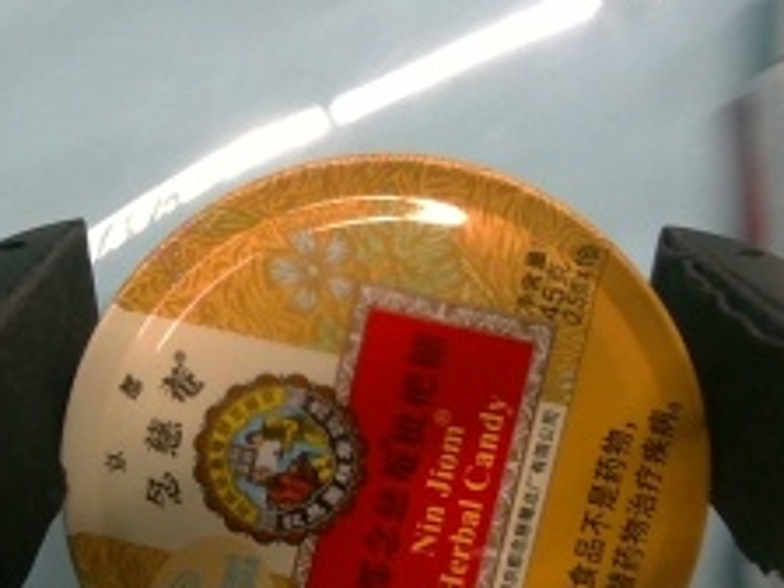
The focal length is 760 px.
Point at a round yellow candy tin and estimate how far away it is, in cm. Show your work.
Pixel: (386, 449)
Edges: (64, 458), (705, 458)
Apparent span = 705 - 64 = 641 px
Real span ~ 6.3 cm
Distance from the camera = focal length * real span / apparent span = 760 * 6.3 / 641 = 7.5 cm
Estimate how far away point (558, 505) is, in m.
0.074
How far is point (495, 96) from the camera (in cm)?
12.5
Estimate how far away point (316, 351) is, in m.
0.073
